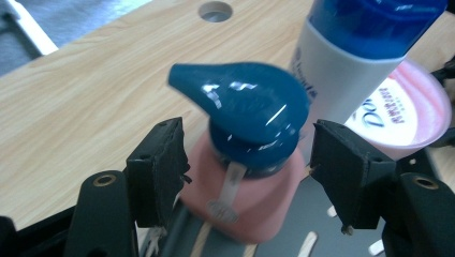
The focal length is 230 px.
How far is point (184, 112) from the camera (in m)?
0.250
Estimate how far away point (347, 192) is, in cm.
7.9
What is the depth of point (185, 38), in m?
0.307
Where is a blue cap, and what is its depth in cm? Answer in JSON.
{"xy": [375, 28], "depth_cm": 8.0}
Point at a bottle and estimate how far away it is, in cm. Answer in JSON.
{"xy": [361, 33], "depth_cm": 8.4}
